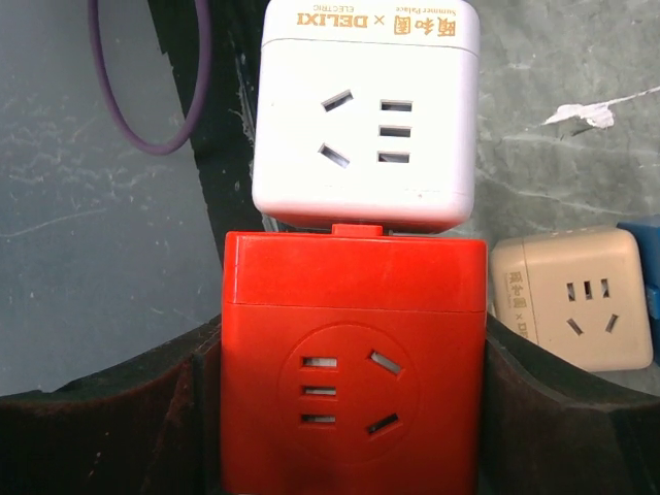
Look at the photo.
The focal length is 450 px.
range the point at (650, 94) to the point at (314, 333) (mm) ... 206
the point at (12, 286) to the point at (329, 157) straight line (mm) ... 479
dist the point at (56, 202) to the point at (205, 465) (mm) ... 397
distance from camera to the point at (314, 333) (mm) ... 96
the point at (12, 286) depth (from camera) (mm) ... 466
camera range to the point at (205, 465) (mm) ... 94
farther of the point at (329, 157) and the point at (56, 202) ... point at (56, 202)
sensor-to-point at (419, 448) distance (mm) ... 94
